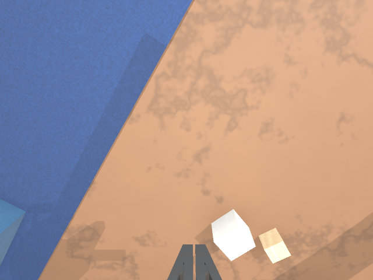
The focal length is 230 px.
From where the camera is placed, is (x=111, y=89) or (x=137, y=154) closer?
(x=137, y=154)

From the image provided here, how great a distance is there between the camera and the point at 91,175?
4.120 feet

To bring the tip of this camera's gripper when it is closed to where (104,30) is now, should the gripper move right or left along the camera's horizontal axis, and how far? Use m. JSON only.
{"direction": "left", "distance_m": 0.375}

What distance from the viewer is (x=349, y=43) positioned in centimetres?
21.0

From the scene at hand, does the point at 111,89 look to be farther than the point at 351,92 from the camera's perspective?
Yes

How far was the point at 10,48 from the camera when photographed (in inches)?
42.28

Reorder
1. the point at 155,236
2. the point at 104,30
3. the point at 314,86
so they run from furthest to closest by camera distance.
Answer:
the point at 104,30 → the point at 155,236 → the point at 314,86

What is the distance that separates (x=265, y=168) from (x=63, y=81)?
3.759 ft

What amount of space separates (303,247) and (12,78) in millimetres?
1364

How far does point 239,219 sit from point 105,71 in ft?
3.402

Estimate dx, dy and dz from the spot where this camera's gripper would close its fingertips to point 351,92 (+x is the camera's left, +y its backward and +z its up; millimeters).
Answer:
(-157, -128, 92)

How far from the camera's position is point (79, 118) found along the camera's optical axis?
116.5 centimetres

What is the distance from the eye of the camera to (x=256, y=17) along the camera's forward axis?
205 mm

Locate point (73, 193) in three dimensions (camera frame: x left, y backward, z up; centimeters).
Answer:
(63.5, -129.2, -30.3)

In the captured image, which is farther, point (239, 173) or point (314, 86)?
point (239, 173)

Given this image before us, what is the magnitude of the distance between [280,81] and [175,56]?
103mm

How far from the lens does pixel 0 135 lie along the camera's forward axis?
1.200m

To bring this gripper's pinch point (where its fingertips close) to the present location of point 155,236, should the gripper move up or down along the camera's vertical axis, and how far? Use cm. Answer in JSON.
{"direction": "down", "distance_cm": 6.9}

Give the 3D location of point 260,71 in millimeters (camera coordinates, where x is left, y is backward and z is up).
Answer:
(-71, -218, 65)

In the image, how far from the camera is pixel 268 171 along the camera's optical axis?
24.8 centimetres

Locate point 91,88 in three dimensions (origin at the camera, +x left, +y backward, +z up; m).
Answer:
(0.462, -1.120, 0.249)

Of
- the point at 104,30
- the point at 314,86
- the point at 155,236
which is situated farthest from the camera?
the point at 104,30

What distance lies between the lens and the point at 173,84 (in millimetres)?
224

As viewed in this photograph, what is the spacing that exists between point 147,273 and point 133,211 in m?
0.091

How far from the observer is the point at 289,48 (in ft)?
0.695

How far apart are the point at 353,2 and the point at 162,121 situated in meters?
0.201

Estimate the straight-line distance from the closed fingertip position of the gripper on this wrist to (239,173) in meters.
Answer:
0.165
